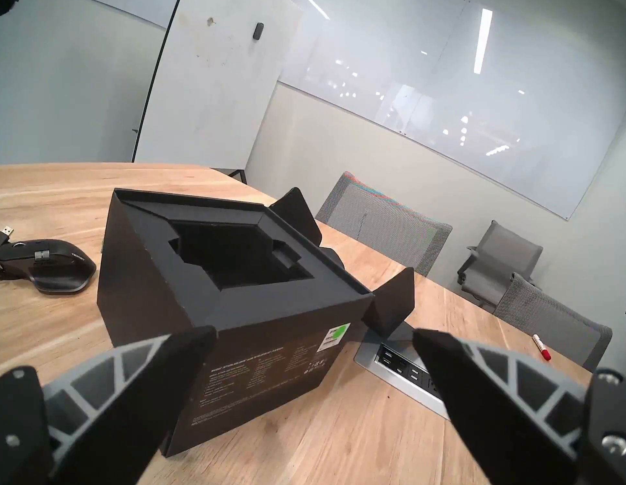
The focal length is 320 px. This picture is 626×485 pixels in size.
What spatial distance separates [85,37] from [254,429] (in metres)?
2.176

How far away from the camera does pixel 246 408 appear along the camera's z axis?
292mm

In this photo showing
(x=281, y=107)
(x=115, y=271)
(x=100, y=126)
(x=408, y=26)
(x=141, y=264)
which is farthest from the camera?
(x=281, y=107)

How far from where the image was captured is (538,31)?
79.84 inches

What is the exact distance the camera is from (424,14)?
7.613 ft

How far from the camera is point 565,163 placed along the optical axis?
213.8 cm

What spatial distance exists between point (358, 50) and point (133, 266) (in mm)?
2891

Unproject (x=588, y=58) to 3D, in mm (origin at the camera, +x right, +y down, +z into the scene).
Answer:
(2092, -1404, 1918)

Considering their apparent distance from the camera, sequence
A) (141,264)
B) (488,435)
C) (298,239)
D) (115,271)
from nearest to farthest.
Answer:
1. (488,435)
2. (141,264)
3. (115,271)
4. (298,239)

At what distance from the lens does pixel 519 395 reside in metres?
0.064

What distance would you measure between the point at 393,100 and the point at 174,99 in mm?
1691

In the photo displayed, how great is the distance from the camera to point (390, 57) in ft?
8.153

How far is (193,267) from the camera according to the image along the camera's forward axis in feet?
0.876

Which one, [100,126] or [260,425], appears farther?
[100,126]

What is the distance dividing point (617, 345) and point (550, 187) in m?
1.450

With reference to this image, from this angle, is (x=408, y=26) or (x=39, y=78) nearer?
(x=39, y=78)

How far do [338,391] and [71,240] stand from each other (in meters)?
0.458

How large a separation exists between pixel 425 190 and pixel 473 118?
2.187 ft

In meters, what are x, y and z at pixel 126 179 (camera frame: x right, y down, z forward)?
(-0.457, -0.157, 0.734)

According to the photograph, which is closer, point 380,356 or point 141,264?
point 141,264

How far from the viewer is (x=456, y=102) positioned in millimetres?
2364

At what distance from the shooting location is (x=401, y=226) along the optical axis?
109.7 centimetres

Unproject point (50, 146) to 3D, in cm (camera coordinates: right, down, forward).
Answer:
(-155.6, -57.3, 164.3)
